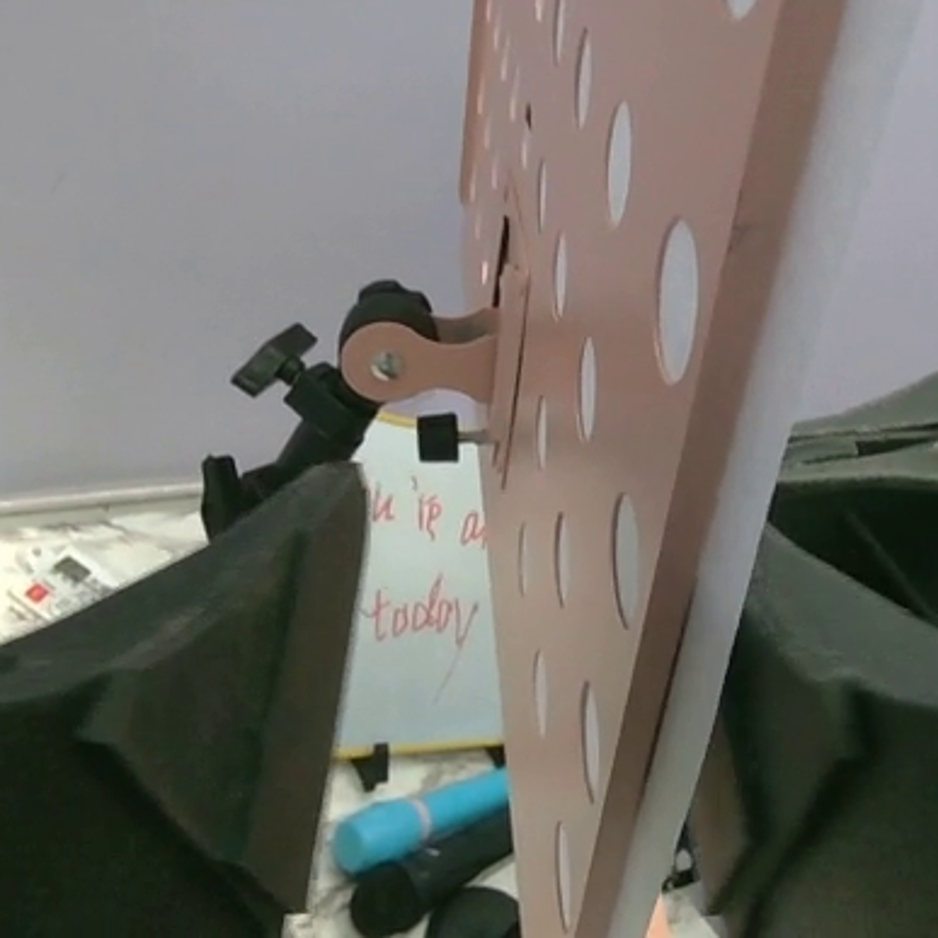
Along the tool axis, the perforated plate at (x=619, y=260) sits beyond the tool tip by 0.6 centimetres.
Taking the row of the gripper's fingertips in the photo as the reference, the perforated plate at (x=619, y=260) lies above it.
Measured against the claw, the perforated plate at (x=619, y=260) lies right.
